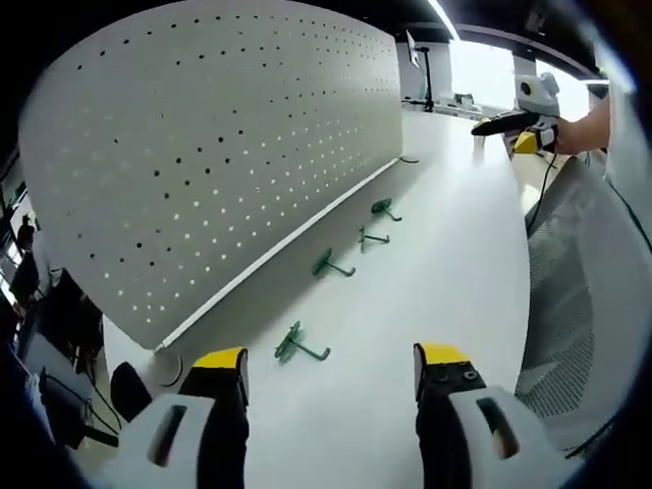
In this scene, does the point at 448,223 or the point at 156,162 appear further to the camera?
the point at 448,223

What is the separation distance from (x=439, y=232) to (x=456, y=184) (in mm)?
204

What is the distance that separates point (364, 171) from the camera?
435 millimetres

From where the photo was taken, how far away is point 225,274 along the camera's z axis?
25.6 cm

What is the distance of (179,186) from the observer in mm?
172

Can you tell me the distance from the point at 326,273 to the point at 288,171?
0.484 feet

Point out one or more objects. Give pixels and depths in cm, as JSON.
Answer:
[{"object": "white table", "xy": [447, 275], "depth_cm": 23.9}, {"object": "upright white pegboard", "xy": [225, 154], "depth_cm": 20.0}]

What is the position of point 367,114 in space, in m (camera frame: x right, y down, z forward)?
(0.077, -0.271, 0.371)

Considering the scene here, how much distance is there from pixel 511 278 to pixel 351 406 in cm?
25.5

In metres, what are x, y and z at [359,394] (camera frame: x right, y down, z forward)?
(0.026, 0.128, 0.156)

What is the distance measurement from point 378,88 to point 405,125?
0.737m

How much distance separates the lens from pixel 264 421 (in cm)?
14.2

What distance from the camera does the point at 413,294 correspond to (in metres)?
0.228

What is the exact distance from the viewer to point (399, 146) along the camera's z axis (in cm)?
54.3

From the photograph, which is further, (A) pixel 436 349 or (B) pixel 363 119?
(B) pixel 363 119

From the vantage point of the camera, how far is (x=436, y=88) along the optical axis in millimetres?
3597

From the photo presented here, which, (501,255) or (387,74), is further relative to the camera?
(387,74)

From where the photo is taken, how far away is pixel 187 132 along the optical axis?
0.511ft
